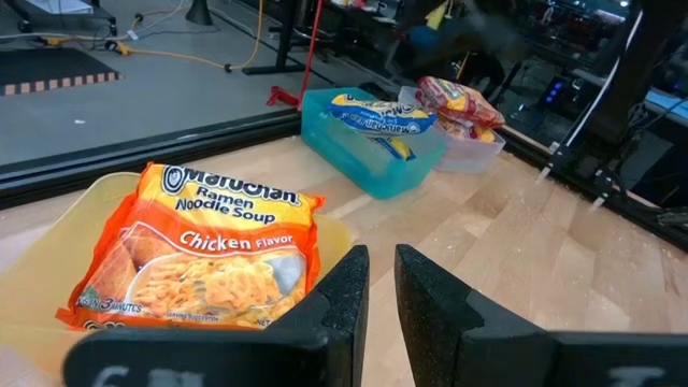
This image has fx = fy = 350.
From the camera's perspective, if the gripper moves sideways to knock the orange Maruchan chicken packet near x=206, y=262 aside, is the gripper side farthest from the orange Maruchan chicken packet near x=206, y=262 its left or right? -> Right
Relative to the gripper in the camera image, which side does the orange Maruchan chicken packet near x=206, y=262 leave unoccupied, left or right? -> Right
